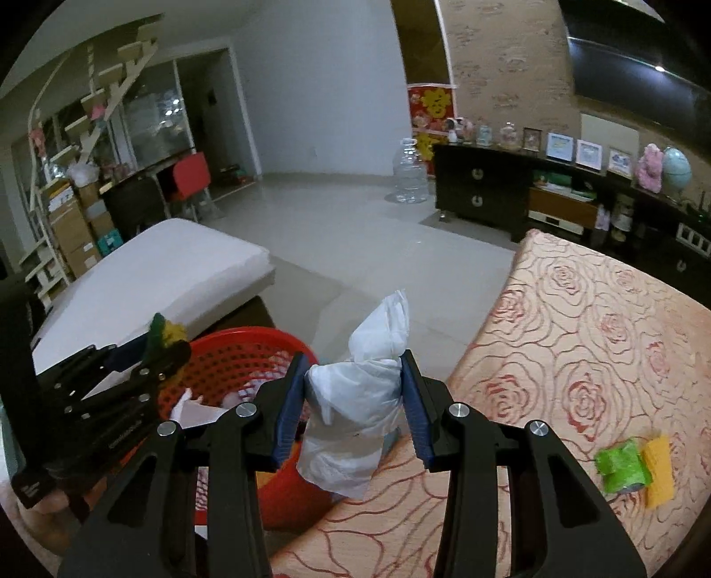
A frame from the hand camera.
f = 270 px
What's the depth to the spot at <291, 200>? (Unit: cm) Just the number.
222.8
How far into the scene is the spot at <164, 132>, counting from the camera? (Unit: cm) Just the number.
227.8
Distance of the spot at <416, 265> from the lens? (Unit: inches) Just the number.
45.2
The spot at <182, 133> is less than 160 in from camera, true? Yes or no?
yes
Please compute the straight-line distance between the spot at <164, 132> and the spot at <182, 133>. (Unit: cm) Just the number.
24.7
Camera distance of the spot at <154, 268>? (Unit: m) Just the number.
0.529
